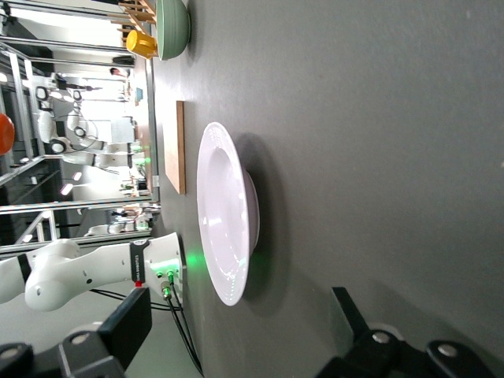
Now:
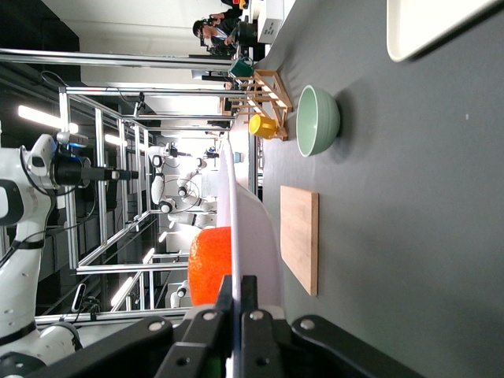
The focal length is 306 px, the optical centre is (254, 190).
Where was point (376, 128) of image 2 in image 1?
[205, 25]
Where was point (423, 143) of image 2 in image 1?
[222, 28]
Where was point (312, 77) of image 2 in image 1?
out of view
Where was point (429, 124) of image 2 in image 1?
[224, 11]
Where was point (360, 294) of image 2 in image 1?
hidden
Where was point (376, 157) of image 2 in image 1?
[205, 51]
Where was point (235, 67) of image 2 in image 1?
out of view
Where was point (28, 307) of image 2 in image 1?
out of view
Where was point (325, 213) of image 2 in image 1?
[186, 117]
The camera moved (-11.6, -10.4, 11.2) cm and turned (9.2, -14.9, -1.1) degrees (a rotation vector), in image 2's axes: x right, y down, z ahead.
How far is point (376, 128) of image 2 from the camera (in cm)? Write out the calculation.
Match in image 1: (205, 25)
Lens distortion: small
Without the rotation = (205, 25) rotated by (-9.2, 14.9, 1.1) degrees = (288, 85)
Shift in x = 288 - 376 = -88 px
Pixels from centre = 288 - 254 = 34 px
Depth = (focal length * move right - pixels from centre * move ahead) / shift = (306 * (-11.6) - 34 * 11.2) / (-88) = (-3549.6 - 380.8) / (-88) = -3930.4 / (-88) = 44.7 cm
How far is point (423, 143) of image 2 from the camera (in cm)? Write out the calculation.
Match in image 1: (222, 28)
Lens distortion: small
Without the rotation = (222, 28) rotated by (-9.2, 14.9, 1.1) degrees = (304, 86)
Shift in x = 304 - 423 = -119 px
Pixels from centre = 304 - 254 = 50 px
Depth = (focal length * move right - pixels from centre * move ahead) / shift = (306 * (-11.6) - 50 * 11.2) / (-119) = (-3549.6 - 560) / (-119) = -4109.6 / (-119) = 34.5 cm
